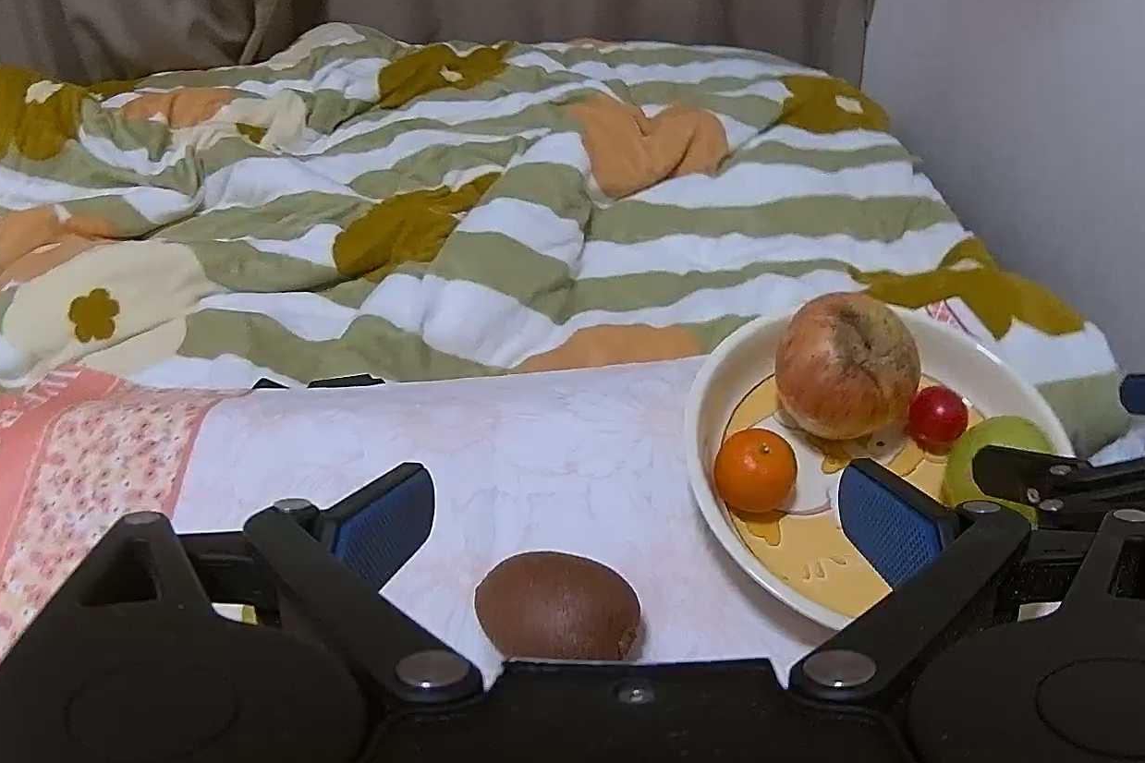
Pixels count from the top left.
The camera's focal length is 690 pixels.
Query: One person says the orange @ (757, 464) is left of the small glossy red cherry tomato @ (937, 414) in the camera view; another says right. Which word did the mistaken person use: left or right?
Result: Right.
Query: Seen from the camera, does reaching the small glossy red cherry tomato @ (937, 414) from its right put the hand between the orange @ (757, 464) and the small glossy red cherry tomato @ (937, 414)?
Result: No.
